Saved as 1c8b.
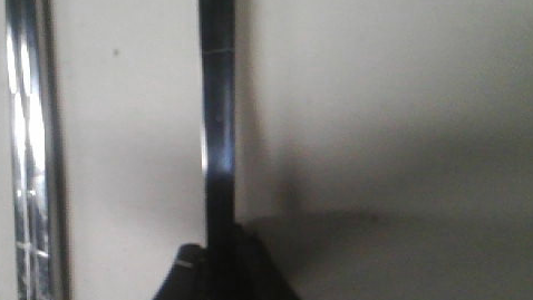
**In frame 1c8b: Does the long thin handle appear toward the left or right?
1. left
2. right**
1

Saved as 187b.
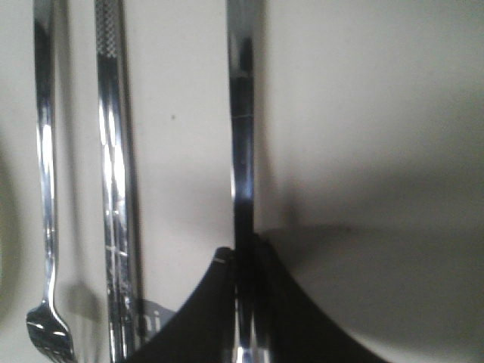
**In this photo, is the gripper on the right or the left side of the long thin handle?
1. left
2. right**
2

